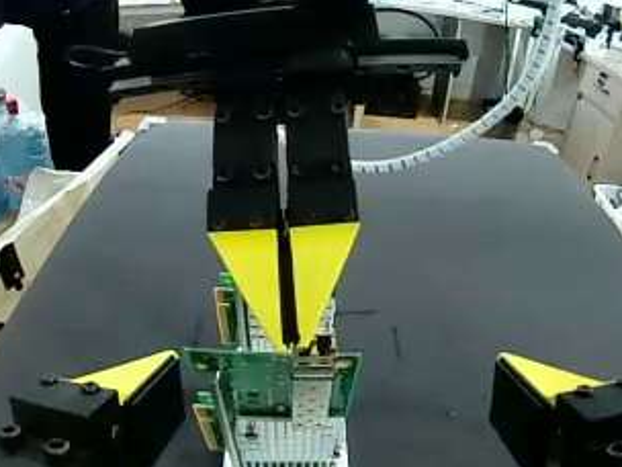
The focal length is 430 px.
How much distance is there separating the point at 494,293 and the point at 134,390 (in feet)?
1.227

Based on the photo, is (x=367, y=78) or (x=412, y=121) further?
(x=412, y=121)

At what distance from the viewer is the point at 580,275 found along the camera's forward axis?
16.06 inches

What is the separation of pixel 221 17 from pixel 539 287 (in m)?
0.393

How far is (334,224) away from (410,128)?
8.242ft

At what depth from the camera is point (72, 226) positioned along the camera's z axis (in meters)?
0.437

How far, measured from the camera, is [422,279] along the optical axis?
0.403 metres

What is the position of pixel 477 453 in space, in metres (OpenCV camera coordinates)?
(0.115, 0.159, 0.261)

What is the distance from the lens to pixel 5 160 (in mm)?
1561

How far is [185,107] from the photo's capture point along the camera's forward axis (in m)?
2.637

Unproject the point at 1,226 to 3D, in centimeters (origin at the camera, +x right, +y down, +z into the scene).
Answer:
(-143.3, -0.4, 161.6)

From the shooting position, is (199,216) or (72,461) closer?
(72,461)

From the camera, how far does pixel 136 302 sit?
364 mm

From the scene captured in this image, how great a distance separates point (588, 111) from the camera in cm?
166.7

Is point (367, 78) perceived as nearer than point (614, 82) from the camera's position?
Yes

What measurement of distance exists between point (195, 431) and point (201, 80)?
235 millimetres

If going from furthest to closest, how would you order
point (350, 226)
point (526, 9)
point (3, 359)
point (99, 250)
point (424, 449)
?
point (526, 9) > point (99, 250) > point (3, 359) > point (424, 449) > point (350, 226)

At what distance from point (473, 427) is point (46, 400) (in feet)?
0.962

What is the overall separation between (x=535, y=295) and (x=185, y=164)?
452 mm

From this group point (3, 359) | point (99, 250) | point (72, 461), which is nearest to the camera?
point (72, 461)

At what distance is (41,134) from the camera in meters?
1.575

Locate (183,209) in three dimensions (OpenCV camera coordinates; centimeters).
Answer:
(-14.5, -2.5, 47.4)

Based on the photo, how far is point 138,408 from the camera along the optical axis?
81mm
